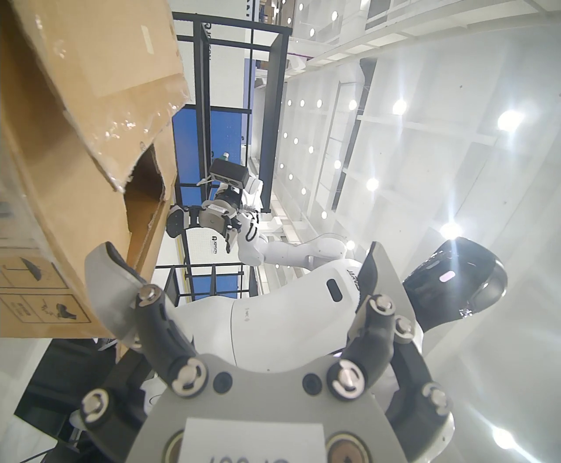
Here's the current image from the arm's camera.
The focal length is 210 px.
Which is at less depth: the spot at 454,313 or the box wall near 39,209? box wall near 39,209
The spot at 404,214 is how far from the camera in m? 4.76
Distance of the spot at 431,89 from the lens in m? 3.81
